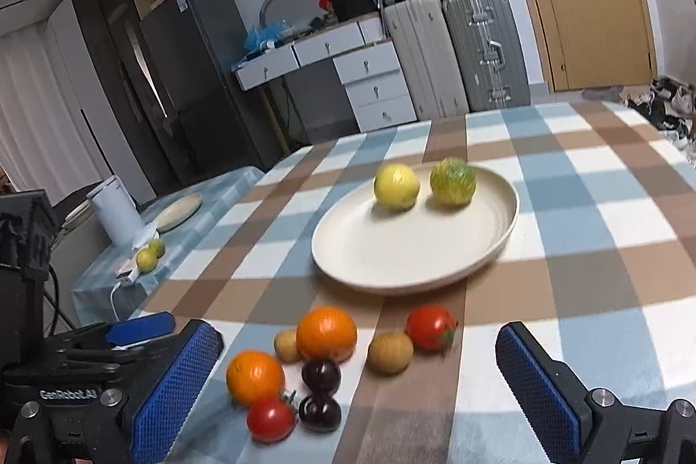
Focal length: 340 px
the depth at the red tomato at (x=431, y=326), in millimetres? 200 mm
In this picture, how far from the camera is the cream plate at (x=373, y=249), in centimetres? 32.6 cm
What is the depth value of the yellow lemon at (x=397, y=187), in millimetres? 345 mm
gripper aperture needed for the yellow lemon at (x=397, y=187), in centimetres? 4.8 cm
